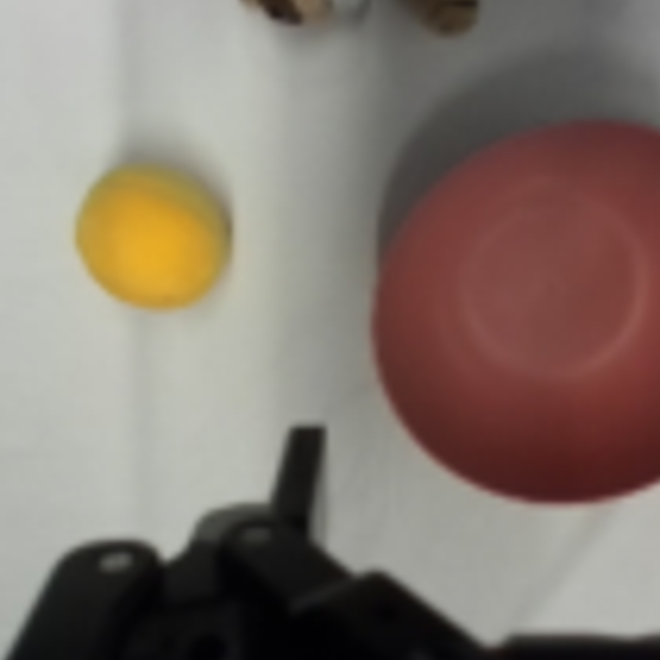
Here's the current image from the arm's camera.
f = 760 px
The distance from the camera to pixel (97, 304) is 0.412 m.
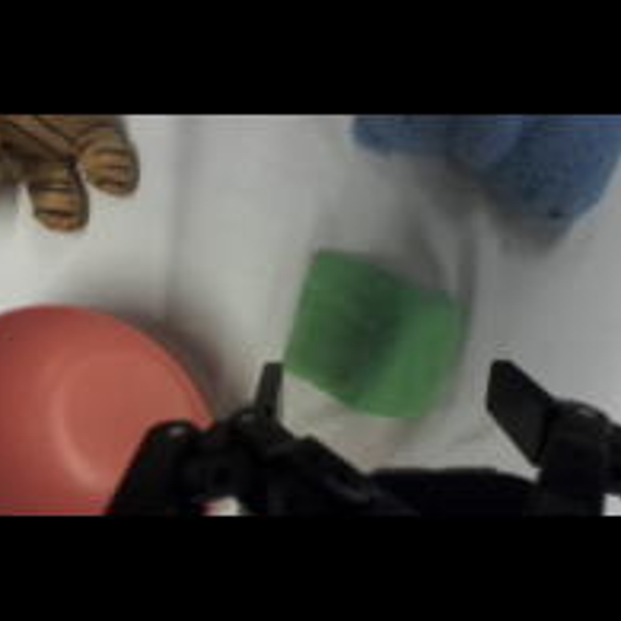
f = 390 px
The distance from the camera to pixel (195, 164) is 0.252 m.
